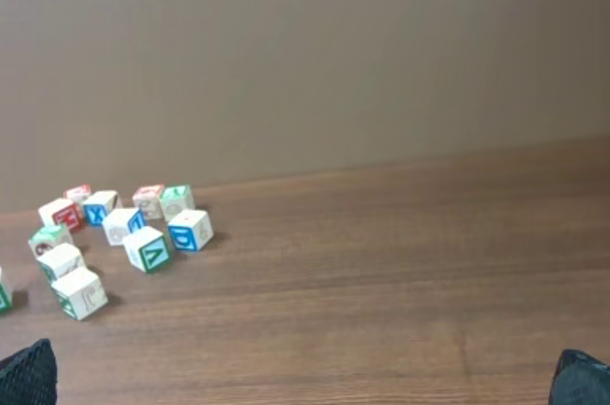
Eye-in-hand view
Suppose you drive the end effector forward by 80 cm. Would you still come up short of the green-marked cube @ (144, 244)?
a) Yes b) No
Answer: b
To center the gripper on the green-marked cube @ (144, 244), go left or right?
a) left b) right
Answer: a
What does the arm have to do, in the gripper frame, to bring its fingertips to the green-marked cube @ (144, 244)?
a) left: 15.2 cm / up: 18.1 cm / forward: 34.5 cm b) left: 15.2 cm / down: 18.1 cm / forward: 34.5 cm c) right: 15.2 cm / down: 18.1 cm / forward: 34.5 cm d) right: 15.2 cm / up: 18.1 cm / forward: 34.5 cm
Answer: b
